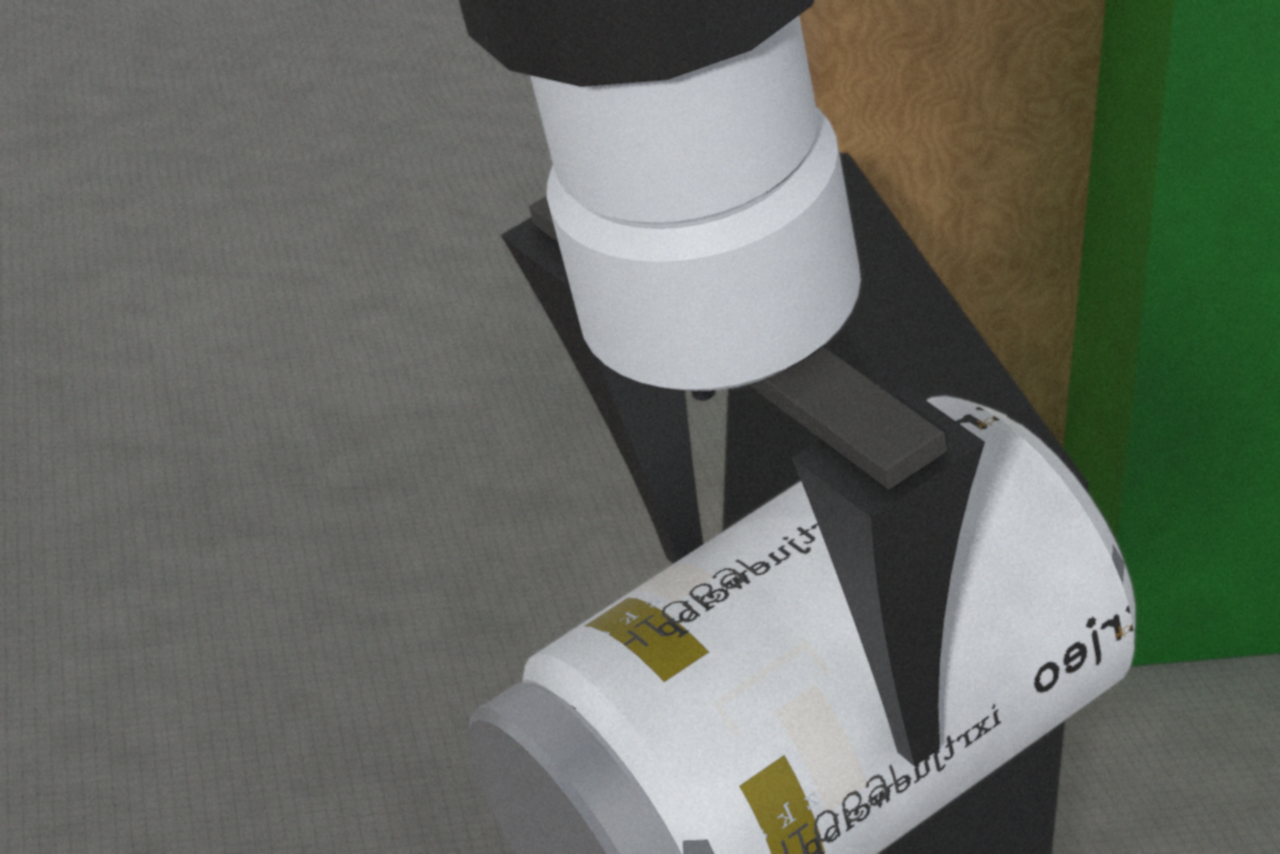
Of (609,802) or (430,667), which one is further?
(430,667)

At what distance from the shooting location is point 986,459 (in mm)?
690

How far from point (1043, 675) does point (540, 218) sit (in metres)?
0.157

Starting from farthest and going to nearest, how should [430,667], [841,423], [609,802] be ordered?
[430,667] > [609,802] > [841,423]

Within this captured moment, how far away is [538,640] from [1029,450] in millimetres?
2278

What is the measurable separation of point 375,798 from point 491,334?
102.7cm

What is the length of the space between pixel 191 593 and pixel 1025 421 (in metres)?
1.272

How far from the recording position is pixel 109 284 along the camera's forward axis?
3.724 meters

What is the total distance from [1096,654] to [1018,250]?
87.60 inches

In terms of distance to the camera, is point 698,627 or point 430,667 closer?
point 698,627

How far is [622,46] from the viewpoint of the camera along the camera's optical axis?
54.0cm

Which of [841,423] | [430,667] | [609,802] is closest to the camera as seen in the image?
[841,423]

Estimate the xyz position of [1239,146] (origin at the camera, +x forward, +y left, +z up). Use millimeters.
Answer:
(2698, -544, 255)

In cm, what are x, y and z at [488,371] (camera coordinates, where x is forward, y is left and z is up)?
(351.7, 17.9, 6.6)

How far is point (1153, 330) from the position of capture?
108.84 inches

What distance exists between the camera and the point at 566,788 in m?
0.648

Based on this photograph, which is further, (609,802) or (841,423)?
(609,802)

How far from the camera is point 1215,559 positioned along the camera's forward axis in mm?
2891

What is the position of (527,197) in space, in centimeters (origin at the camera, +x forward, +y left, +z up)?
(402.0, 15.2, 31.0)

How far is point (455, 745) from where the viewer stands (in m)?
2.774

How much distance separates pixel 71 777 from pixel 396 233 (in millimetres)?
1331

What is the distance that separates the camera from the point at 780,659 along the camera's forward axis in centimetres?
66.1

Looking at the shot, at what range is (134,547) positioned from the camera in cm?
310.7
